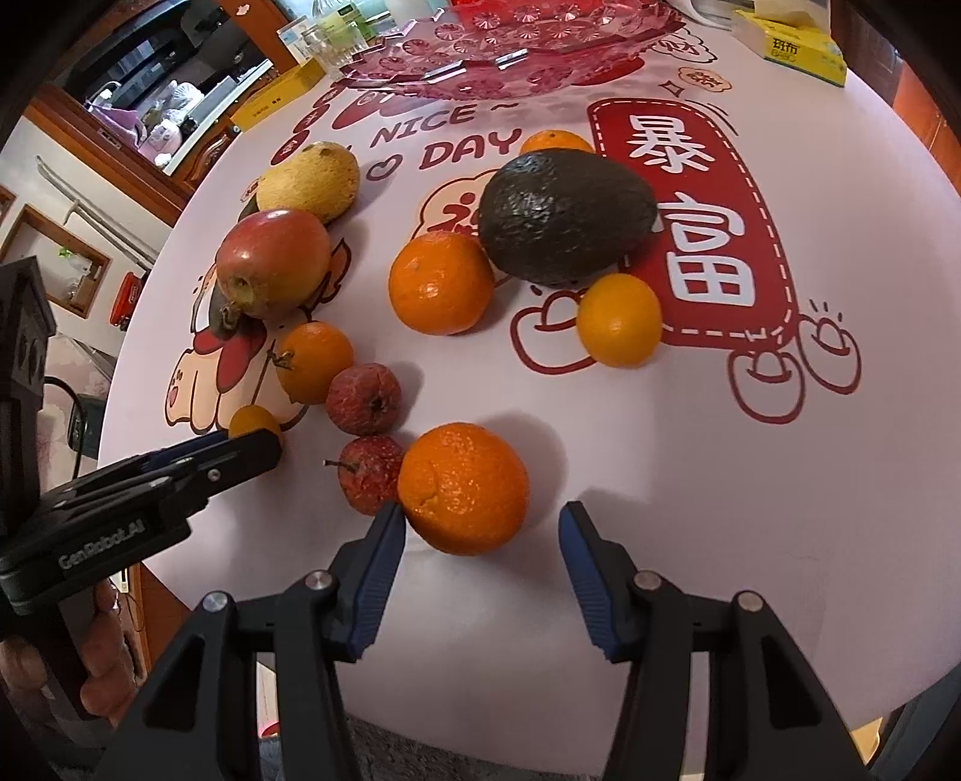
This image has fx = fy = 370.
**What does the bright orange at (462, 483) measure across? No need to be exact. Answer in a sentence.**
It's about 39 mm across.

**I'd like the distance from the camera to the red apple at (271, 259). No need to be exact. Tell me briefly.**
Looks like 153 mm.

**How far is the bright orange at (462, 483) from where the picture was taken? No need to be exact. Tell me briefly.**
Roughly 104 mm from the viewpoint.

